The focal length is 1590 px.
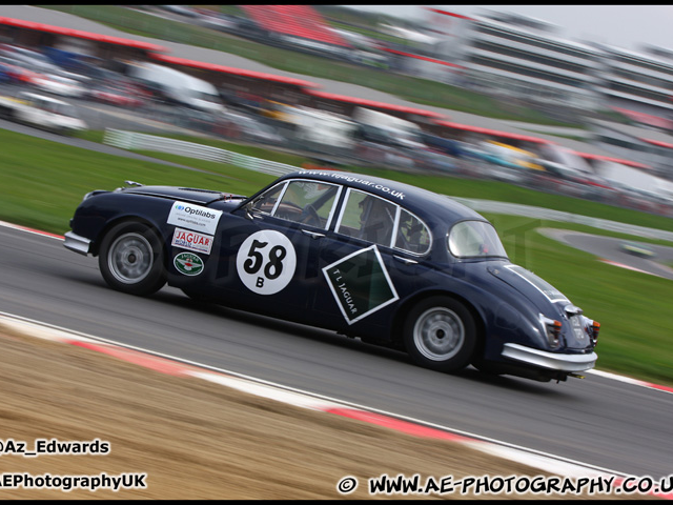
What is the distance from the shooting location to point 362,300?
1446 cm

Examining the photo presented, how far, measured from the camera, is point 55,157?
39.0 meters

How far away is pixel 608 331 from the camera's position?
74.5 ft

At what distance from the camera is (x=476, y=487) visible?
8.99 metres

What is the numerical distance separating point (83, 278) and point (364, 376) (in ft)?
16.5

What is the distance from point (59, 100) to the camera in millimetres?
55607

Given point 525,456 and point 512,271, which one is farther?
point 512,271

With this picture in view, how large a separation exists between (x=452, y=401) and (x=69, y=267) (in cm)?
712

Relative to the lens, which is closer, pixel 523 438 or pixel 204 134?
pixel 523 438

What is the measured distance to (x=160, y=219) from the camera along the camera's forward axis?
1567cm

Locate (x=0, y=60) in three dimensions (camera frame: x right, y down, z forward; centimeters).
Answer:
(-1456, -832, 6894)

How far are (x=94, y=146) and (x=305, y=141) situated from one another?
2426 centimetres

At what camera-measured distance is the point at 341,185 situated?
597 inches

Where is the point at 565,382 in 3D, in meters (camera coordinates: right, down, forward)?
(2.33, 1.32, 16.27)

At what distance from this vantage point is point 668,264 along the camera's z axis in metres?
54.7

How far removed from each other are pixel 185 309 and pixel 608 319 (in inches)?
429

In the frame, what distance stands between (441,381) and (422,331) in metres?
0.87

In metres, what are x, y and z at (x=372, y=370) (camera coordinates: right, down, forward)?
(0.31, 1.01, 13.63)

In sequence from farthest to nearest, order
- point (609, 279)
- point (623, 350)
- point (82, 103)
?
point (82, 103), point (609, 279), point (623, 350)

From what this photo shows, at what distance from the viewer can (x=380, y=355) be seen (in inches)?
599

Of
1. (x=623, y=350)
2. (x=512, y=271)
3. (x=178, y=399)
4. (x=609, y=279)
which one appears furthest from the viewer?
(x=609, y=279)

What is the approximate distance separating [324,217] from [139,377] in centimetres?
463
